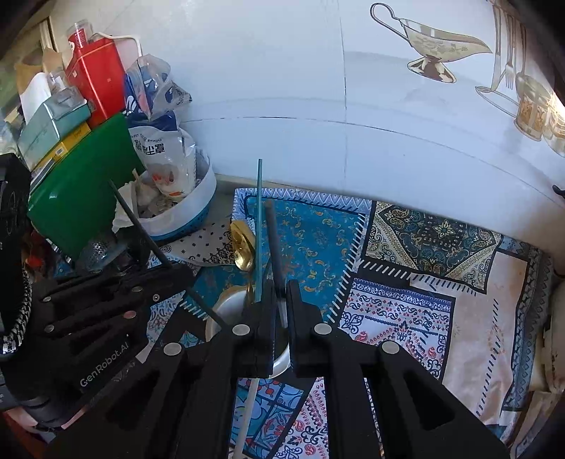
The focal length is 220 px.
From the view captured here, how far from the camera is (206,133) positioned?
0.353 meters

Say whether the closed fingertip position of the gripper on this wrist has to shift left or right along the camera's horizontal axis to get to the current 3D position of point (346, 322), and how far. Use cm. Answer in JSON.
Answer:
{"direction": "right", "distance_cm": 9.2}

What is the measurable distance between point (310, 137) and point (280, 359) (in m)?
0.270

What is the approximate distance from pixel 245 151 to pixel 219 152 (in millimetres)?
60

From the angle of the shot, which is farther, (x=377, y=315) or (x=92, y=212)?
(x=92, y=212)

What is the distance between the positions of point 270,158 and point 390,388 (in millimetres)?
343

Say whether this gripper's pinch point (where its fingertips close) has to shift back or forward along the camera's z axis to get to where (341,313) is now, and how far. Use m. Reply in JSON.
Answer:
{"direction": "forward", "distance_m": 0.139}

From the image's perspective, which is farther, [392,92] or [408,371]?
[392,92]

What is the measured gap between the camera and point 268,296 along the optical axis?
0.101 m

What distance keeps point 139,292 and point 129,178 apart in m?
0.388

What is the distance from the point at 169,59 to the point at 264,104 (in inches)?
7.55

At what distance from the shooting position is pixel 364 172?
283 millimetres

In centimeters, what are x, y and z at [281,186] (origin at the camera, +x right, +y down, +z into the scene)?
(0.9, -8.1, 37.7)

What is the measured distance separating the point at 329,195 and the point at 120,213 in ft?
1.142

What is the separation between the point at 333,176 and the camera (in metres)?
0.315

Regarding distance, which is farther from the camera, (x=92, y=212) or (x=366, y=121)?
(x=92, y=212)

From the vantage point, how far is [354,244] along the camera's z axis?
12.99 inches

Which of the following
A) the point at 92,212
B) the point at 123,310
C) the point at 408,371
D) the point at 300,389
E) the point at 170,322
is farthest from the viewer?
the point at 92,212

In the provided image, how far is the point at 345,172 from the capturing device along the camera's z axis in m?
0.299

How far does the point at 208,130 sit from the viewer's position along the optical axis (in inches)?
13.51

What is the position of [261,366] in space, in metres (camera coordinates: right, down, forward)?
(-0.005, 0.046, 0.065)

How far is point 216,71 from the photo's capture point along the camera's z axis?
9.52 inches

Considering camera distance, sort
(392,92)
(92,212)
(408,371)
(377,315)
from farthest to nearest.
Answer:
1. (92,212)
2. (377,315)
3. (392,92)
4. (408,371)

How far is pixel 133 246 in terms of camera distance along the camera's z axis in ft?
1.046

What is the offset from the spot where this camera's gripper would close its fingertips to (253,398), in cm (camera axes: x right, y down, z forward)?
(-2.9, 16.5, 7.9)

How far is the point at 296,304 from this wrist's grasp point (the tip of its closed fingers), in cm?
3.5

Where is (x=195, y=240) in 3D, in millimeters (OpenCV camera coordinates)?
(-140, 13, 362)
